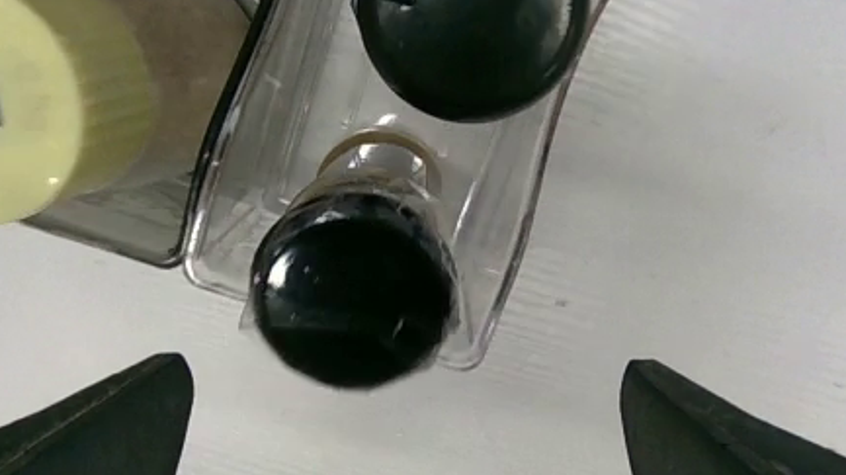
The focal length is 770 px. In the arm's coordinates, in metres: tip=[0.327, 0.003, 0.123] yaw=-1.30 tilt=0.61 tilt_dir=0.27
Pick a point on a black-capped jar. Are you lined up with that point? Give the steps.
Black-capped jar: at (354, 294)
Going straight down, the gripper lands at: (416, 246)
Gap right in the picture ≈ -0.007 m
Gap up in the picture ≈ 0.022 m (as if seen from straight overhead; perspective puts the point's pixel below the landing spot)
Picture right, in the arm's axes = (cos(yaw), sin(yaw)) = (cos(-1.30), sin(-1.30)) = (0.267, -0.964)
Picture up, in the arm's axes = (-sin(yaw), cos(yaw)) = (0.964, 0.267)
Move = gap right × picture right + gap up × picture up = -0.007 × (0.267, -0.964) + 0.022 × (0.964, 0.267) = (0.019, 0.013) m
Target = tip + move = (0.327, 0.003) + (0.019, 0.013) = (0.346, 0.016) m
Distance to move = √(0.019² + 0.013²) = 0.023 m
Lined up (within 0.02 m)? 0.023 ≥ 0.02, so no
